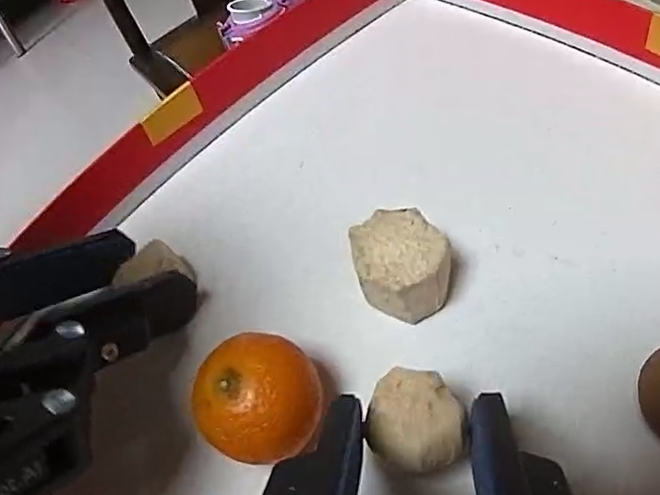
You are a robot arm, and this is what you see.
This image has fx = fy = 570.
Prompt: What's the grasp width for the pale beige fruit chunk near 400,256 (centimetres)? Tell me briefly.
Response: Roughly 2.4 cm.

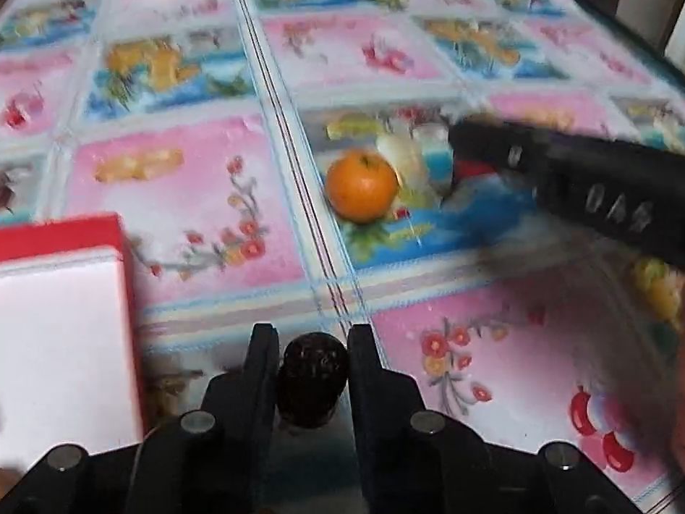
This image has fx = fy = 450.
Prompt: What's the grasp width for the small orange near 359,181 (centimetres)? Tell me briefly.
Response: Roughly 3.4 cm.

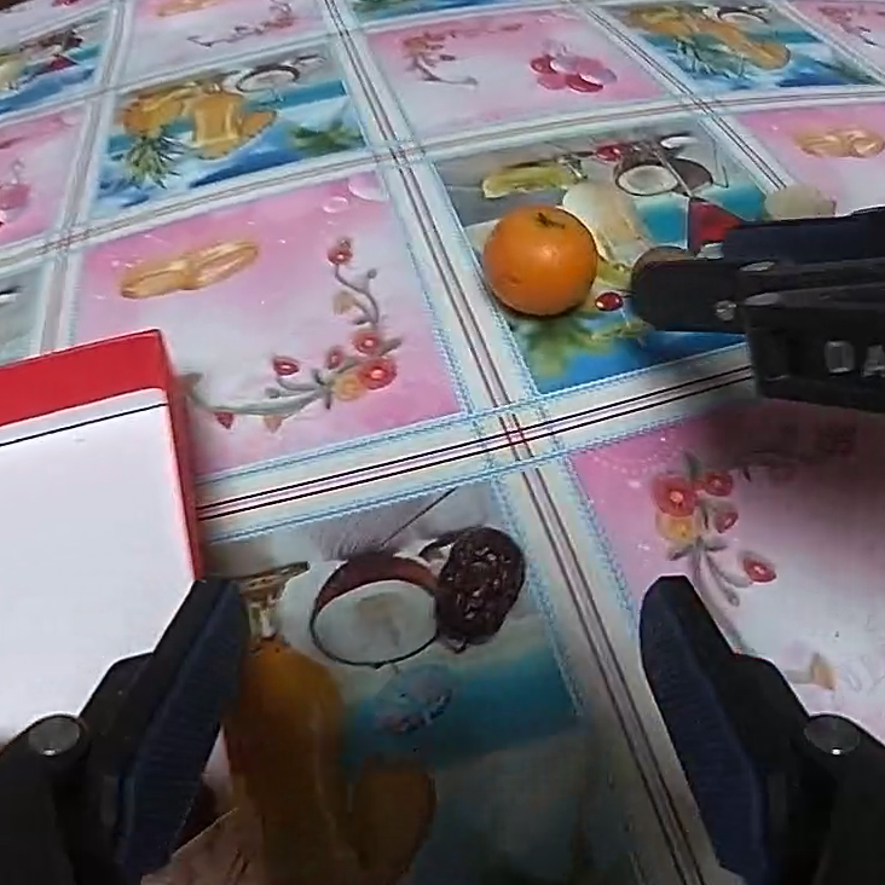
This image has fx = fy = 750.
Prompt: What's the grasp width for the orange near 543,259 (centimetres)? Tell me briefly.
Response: Roughly 3.5 cm.

